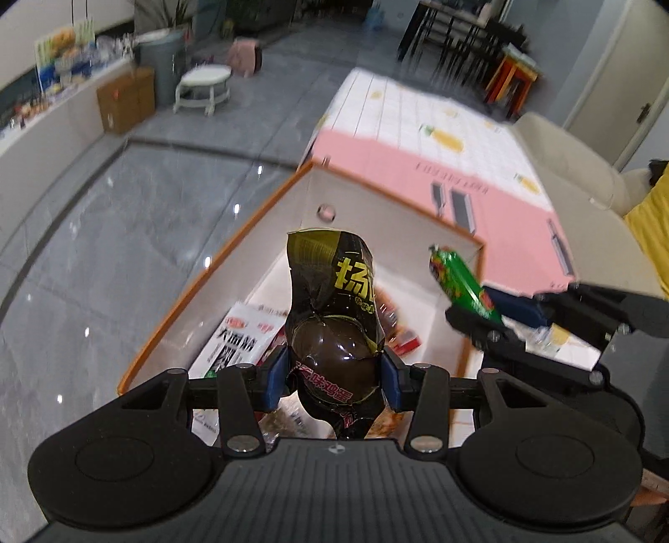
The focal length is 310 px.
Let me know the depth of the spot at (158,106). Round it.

Approximately 121 cm

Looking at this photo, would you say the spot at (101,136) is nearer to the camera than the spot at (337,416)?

No

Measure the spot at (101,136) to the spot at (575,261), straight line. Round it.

Approximately 185 cm

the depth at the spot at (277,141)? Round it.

Approximately 122 cm

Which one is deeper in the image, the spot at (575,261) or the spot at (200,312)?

The spot at (575,261)

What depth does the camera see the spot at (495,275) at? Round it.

Approximately 45 cm

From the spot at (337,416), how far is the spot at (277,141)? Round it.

Approximately 129 cm

